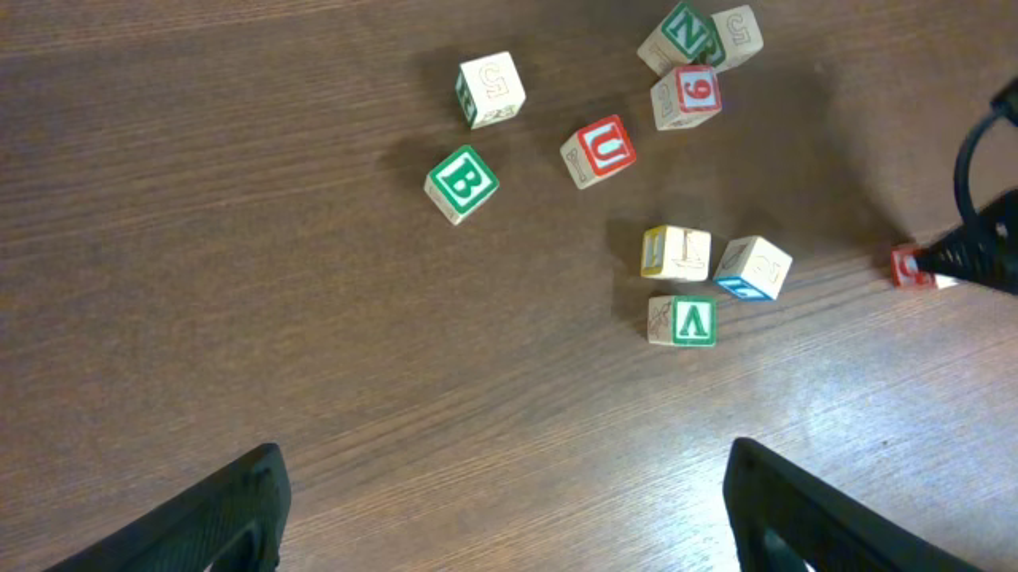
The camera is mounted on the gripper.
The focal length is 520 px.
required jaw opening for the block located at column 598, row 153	4 cm.
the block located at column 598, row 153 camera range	31 cm.
